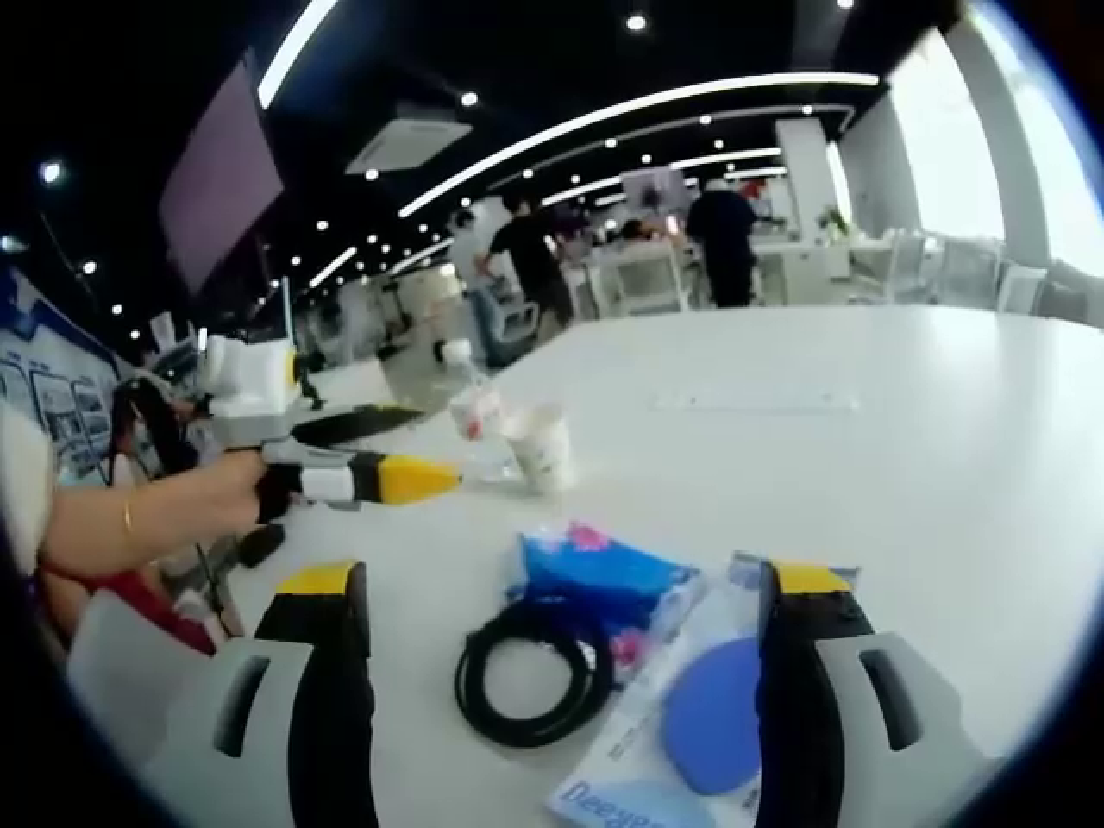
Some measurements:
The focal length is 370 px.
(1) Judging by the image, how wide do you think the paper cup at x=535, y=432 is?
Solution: 59 mm.
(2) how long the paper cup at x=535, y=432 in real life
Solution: 94 mm.
